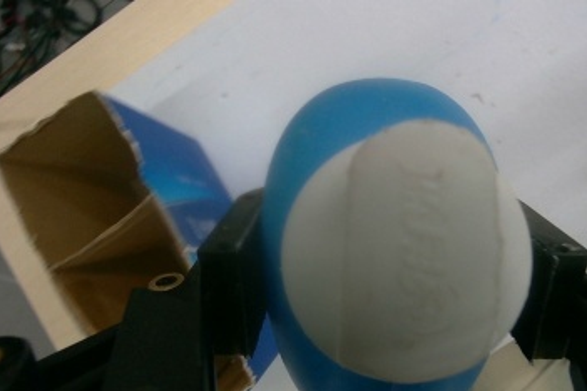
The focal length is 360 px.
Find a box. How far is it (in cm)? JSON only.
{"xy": [119, 196], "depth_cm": 39.3}
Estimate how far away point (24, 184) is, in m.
0.28
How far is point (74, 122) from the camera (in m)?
0.29
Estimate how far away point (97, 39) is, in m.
0.46
